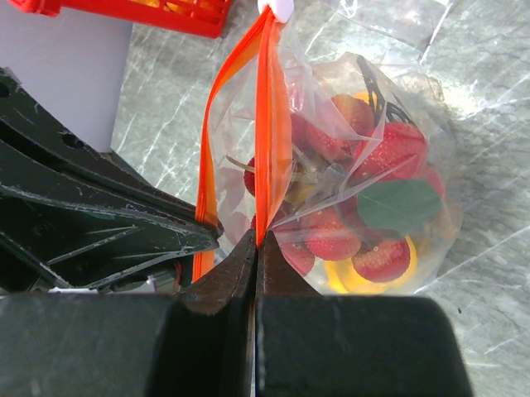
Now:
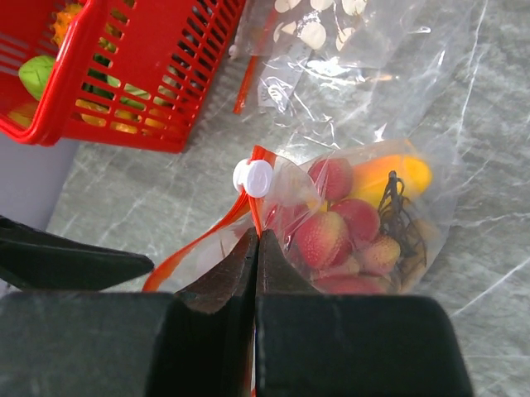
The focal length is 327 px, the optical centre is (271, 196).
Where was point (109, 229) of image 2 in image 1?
[161, 129]
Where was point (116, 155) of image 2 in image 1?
[161, 49]
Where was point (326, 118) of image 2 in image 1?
out of view
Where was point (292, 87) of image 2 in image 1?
out of view
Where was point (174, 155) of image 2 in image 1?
[213, 40]
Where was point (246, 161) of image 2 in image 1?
moved
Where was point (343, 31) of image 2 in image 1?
out of view
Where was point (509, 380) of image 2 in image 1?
out of view
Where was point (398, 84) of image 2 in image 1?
out of view
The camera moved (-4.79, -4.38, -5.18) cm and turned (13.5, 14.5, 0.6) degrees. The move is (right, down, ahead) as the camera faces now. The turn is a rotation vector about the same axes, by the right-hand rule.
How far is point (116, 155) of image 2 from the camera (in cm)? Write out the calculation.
Match in image 1: (161, 49)
Lens distortion: small
Without the rotation = (161, 49) rotated by (-13.5, -14.5, -0.6) degrees = (70, 124)
Disparity in x = 70 - 116 = -46 px
Pixels from centre = 70 - 271 = -201 px
Depth = (focal length · move right - pixels from centre · move ahead) / disparity = (327 · (-4.79) - (-201) · (-5.18)) / (-46) = (-1566.33 - 1041.18) / (-46) = -2607.51 / (-46) = 56.7 cm
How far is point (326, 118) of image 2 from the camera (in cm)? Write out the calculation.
Match in image 1: out of view, so can't triangulate
Depth by eye ≈ 43.8 cm
